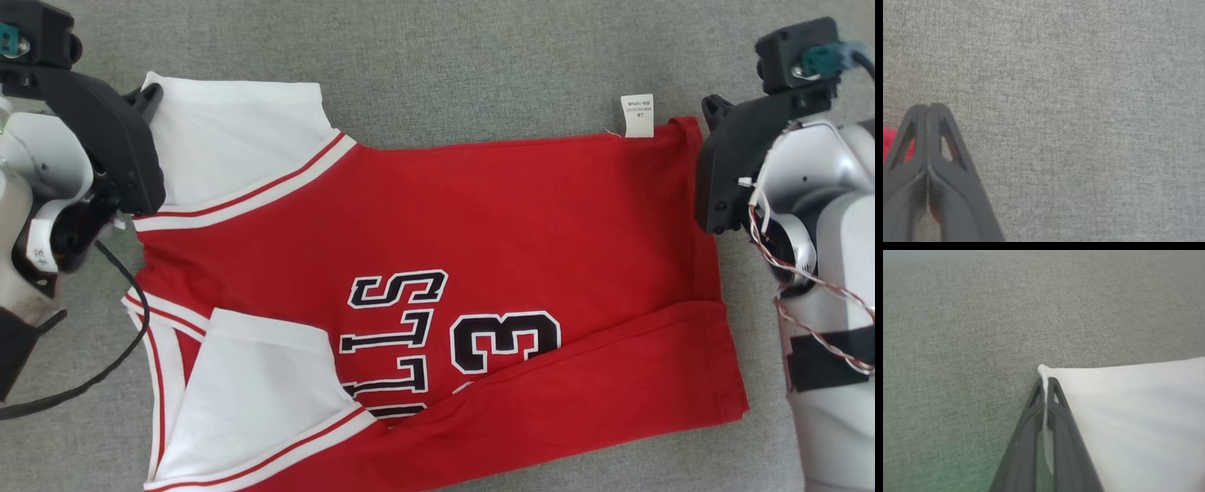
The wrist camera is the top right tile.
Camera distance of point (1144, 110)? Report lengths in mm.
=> 174mm
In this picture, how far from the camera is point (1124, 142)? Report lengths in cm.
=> 16.5cm
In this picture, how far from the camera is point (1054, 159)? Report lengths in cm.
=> 14.7cm
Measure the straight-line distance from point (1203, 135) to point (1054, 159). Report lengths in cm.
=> 7.8cm
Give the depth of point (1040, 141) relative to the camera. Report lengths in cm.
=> 14.6cm
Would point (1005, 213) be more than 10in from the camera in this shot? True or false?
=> false
